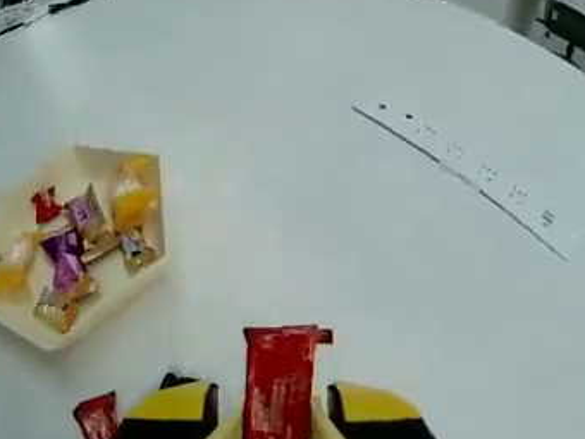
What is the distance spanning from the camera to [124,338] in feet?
0.793

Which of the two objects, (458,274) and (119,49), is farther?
(119,49)

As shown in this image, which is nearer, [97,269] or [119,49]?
[97,269]

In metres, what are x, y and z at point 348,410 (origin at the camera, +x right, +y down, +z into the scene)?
(0.016, 0.052, 0.088)

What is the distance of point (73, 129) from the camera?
1.330ft

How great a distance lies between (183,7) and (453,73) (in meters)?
0.579

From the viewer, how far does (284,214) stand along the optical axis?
0.317m

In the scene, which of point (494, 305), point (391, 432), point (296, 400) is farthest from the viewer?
point (494, 305)

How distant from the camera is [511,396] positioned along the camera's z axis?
0.211m

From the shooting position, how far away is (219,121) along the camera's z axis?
1.319 ft

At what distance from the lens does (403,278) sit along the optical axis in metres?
0.277

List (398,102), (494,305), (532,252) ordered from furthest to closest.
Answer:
(398,102) > (532,252) > (494,305)

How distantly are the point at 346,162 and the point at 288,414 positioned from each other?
0.917ft

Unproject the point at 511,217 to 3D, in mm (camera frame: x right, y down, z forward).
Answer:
(222, -3, 318)

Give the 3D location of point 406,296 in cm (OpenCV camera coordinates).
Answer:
(8.9, 6.0, 26.7)

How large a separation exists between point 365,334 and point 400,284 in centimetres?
5.1

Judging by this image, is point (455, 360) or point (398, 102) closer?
point (455, 360)

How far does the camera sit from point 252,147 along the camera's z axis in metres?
0.373

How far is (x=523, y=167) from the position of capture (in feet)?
1.190

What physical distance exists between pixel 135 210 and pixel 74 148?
12.6cm

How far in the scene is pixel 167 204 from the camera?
0.323 metres

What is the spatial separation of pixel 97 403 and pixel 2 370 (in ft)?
0.356

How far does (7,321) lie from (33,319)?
2.4 cm
